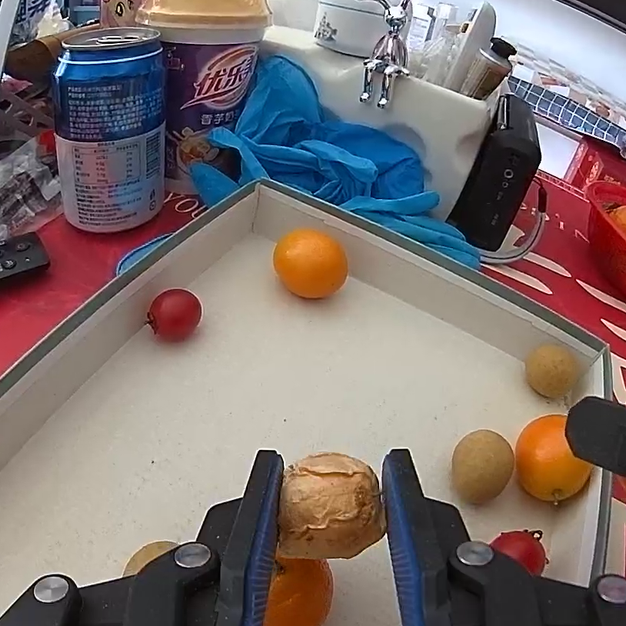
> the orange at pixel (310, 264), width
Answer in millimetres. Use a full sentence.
From the image, the width of the orange at pixel (310, 264) is estimated at 35 millimetres.
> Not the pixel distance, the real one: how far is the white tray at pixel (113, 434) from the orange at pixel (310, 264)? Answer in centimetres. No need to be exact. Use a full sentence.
In the real scene, the white tray at pixel (113, 434) and the orange at pixel (310, 264) are separated by 11 centimetres, point to point.
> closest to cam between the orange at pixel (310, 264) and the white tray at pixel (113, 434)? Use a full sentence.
Weighing the orange at pixel (310, 264) against the white tray at pixel (113, 434) for camera distance, the nearer is the white tray.
